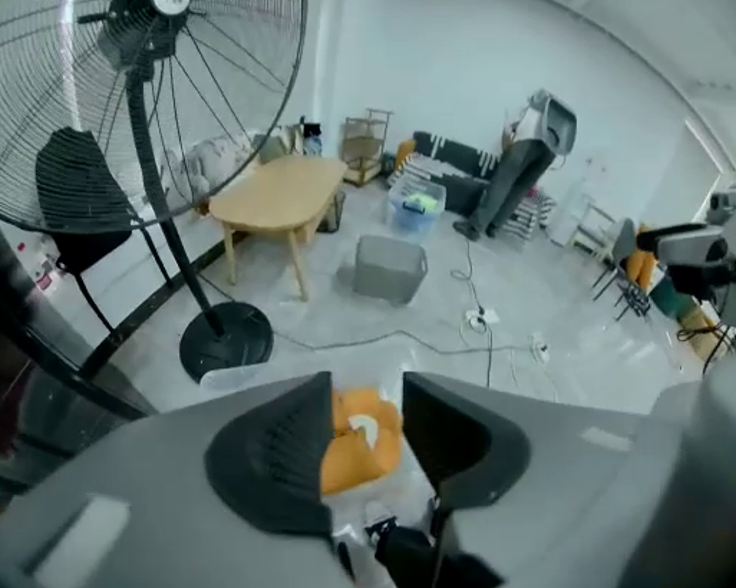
The z-distance from the camera to point column 238, row 200 is 77.1 centimetres.
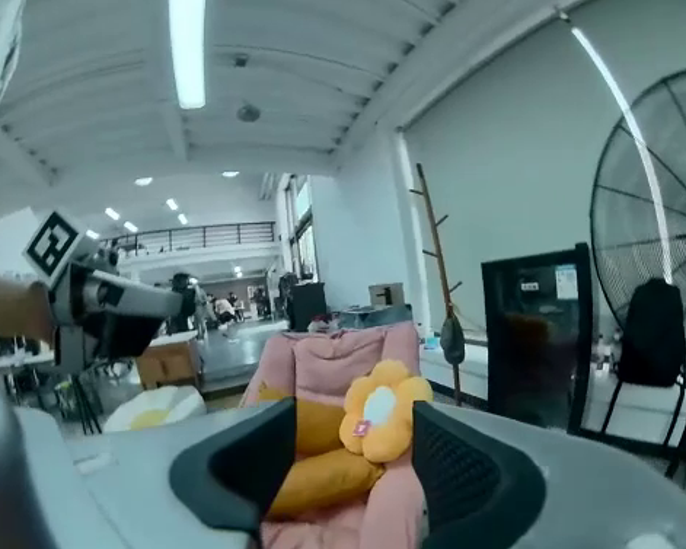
The z-distance from the camera to point column 265, row 457 is 6.4 centimetres.
